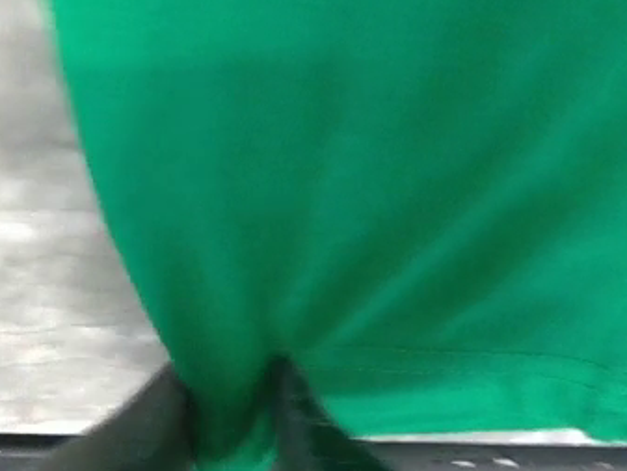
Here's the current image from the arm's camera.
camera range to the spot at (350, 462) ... 9 cm
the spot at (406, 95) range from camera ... 10 cm
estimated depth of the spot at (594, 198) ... 12 cm
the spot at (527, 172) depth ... 11 cm
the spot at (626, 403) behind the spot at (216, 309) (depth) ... 3 cm
